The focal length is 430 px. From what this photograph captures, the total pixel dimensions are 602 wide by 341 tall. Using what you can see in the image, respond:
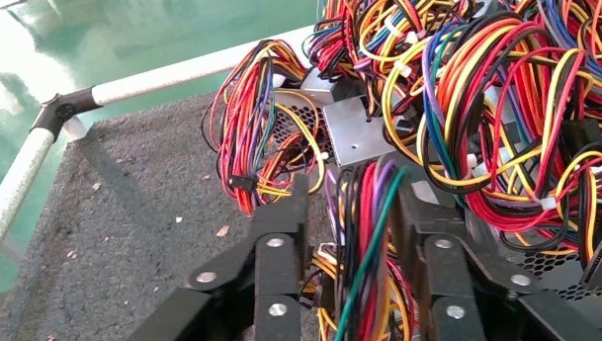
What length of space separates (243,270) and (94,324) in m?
0.401

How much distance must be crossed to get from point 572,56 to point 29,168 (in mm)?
579

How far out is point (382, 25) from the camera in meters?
0.233

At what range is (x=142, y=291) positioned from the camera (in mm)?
449

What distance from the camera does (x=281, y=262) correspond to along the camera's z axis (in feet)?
0.356

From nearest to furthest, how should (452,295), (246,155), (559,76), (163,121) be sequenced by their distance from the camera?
(452,295)
(559,76)
(246,155)
(163,121)

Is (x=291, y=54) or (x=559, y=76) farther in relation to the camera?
(x=291, y=54)

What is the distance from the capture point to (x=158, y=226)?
499 mm

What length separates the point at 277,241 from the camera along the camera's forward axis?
118 millimetres

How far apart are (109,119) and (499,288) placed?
64.1 cm

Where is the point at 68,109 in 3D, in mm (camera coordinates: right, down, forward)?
(-325, -85, 626)

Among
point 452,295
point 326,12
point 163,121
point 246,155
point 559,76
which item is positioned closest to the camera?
point 452,295

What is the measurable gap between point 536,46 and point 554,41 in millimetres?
14

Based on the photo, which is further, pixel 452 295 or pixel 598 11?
pixel 598 11

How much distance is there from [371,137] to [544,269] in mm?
139

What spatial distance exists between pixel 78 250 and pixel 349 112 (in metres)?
0.370

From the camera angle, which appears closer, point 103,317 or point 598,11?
point 598,11

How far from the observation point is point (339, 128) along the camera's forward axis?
0.319 metres

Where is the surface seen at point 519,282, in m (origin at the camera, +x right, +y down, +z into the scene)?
(0.054, 0.027, 0.101)

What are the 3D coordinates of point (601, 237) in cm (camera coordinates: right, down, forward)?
(14.2, 3.2, 19.2)

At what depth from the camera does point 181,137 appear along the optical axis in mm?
585

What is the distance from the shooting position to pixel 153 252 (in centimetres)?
47.8

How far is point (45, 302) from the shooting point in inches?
18.48
